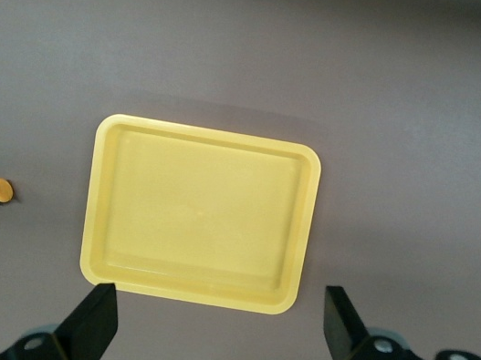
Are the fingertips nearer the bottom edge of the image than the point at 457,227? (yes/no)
yes
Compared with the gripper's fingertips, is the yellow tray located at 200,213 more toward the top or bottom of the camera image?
top
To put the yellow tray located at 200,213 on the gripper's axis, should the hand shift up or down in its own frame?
down
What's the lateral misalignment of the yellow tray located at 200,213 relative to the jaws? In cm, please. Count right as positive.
-5.9
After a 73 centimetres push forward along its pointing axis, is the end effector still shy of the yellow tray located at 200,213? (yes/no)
no
